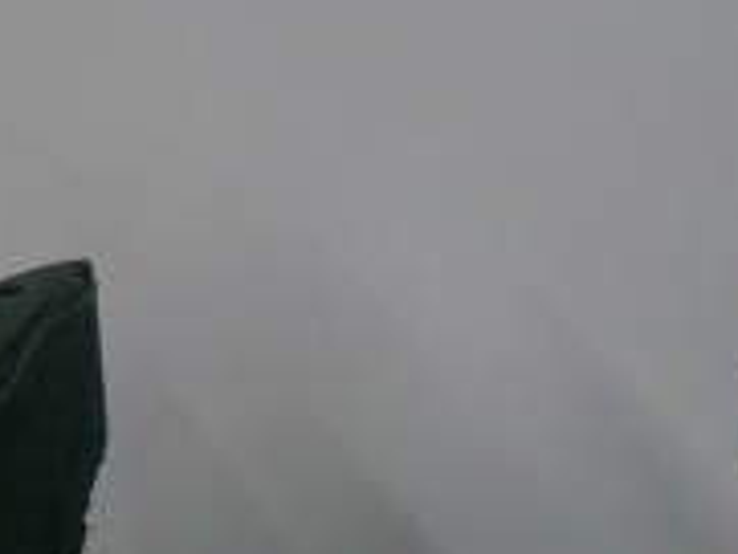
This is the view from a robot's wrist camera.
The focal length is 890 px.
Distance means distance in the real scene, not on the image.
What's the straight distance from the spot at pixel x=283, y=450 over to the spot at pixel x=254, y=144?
Roughly 6.5 centimeters.
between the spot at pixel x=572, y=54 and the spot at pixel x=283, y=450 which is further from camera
The spot at pixel x=572, y=54.
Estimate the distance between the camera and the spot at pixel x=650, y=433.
Roughly 15.5 centimeters.
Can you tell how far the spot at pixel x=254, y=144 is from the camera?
Roughly 17.5 centimeters.
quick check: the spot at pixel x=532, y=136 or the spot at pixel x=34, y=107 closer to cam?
The spot at pixel x=34, y=107.
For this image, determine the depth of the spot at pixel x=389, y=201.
Roughly 17.4 centimeters.
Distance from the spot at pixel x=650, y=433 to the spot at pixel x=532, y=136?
Roughly 7.2 centimeters.
